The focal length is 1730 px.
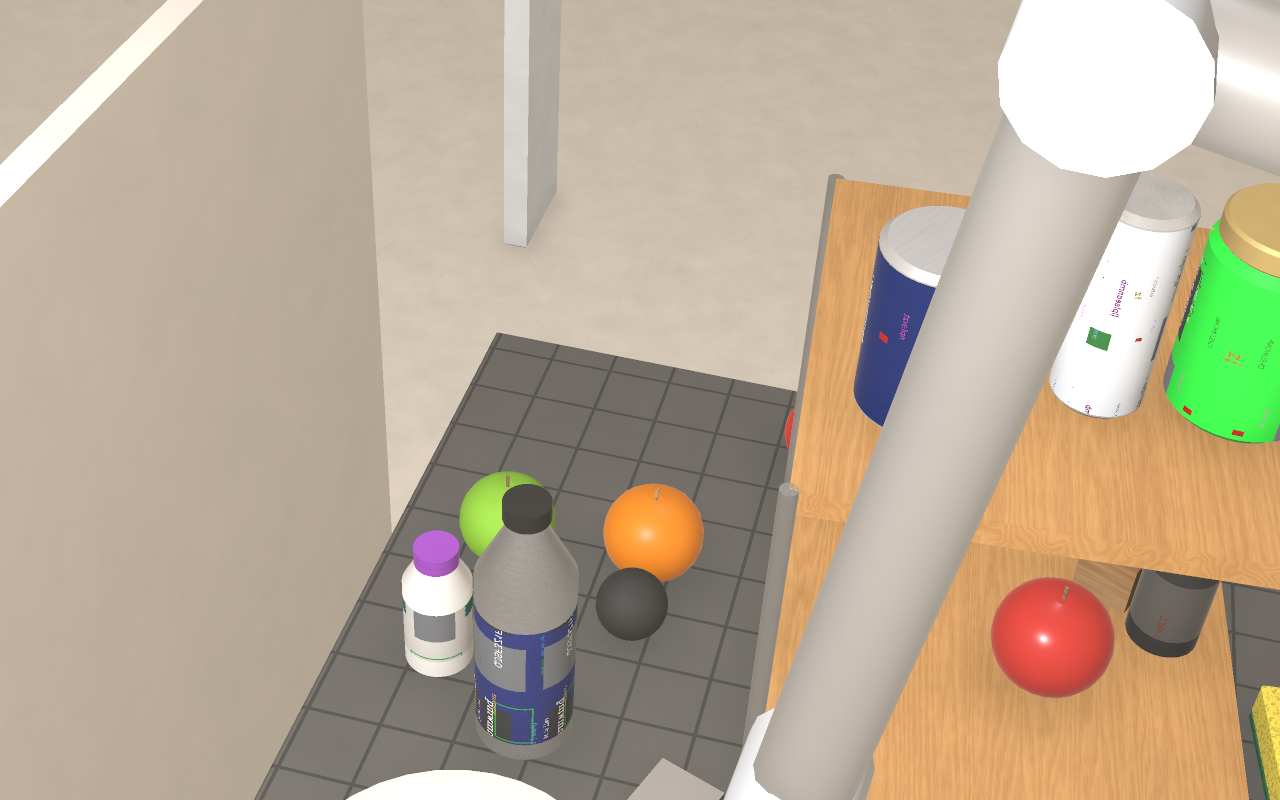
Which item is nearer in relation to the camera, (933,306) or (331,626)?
(933,306)

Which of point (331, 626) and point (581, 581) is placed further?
point (331, 626)

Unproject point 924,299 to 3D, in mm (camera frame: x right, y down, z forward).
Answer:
(145, -51, 883)

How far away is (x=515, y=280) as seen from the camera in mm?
2751

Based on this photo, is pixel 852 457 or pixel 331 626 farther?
pixel 331 626

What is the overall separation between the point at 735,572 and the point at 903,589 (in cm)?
53.3

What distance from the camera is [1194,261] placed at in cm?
109.2

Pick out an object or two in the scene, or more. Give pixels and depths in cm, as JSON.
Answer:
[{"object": "bottle", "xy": [437, 606], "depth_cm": 113.1}, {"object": "can", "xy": [1127, 303], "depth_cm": 91.2}]

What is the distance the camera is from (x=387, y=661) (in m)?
1.18

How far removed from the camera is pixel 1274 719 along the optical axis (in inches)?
45.00

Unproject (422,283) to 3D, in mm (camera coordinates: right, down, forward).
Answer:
(-344, -184, 2732)

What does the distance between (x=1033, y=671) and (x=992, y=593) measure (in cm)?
11.8

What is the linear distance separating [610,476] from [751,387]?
6.43 inches

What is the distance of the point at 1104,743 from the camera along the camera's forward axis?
3.738ft

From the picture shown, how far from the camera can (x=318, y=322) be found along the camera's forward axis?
135.9cm

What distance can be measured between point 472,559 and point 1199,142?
78.0 cm

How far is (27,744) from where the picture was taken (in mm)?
1015

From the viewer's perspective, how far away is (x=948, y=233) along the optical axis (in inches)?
35.64
